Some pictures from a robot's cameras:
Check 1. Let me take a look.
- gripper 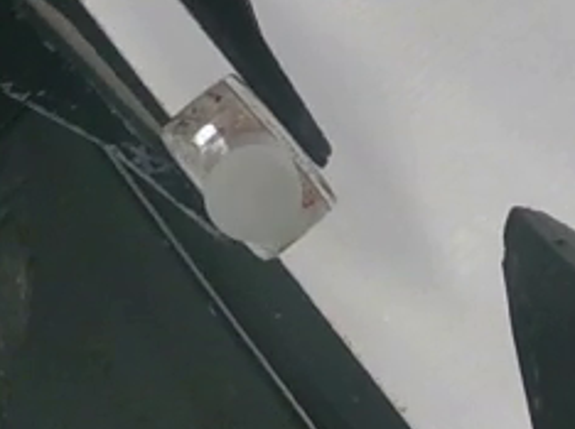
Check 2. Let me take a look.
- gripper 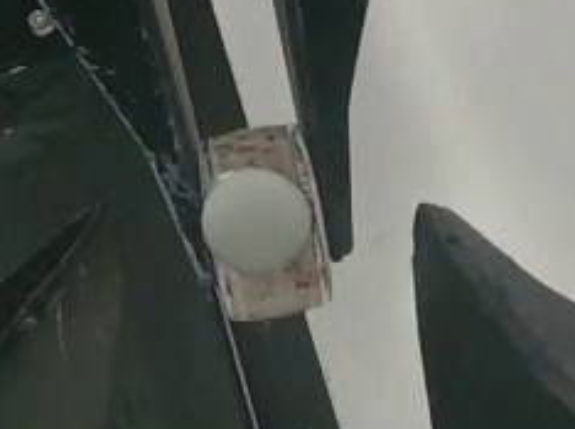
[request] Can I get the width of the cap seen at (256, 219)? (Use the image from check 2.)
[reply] 20 millimeters
